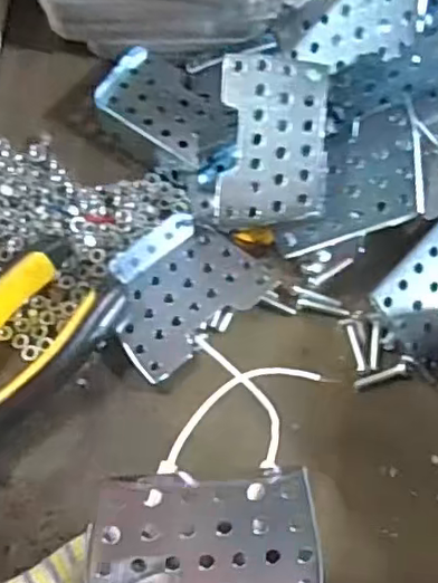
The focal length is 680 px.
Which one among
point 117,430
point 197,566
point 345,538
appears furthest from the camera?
point 117,430

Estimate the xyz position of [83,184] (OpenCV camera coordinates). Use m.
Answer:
(-0.063, -0.047, 0.335)

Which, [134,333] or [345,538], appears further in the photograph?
[134,333]

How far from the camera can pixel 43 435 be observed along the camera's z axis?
283mm

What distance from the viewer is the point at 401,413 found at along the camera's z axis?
28.6 cm

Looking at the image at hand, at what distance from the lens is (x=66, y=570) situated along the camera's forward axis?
0.648 ft

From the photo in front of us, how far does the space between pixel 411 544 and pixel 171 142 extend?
0.671 feet

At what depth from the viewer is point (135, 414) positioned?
0.944 feet

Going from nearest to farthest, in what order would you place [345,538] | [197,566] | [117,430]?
1. [197,566]
2. [345,538]
3. [117,430]

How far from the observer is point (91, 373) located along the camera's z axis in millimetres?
297

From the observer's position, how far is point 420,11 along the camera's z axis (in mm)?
313

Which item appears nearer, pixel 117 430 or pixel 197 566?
pixel 197 566

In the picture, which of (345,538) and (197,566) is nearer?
(197,566)

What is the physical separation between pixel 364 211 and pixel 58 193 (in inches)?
5.48

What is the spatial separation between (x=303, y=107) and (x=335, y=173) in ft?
0.10

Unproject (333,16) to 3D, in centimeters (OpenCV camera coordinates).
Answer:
(5.1, -11.9, 33.4)

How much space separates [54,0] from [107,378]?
178 mm

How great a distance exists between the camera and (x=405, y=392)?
0.29 m

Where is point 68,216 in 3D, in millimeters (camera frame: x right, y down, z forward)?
(-68, -32, 324)

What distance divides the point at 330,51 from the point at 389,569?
0.758 feet

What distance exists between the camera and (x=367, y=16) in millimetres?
327

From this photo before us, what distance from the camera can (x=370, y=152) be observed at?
297 mm

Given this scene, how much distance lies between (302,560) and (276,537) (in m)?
0.01
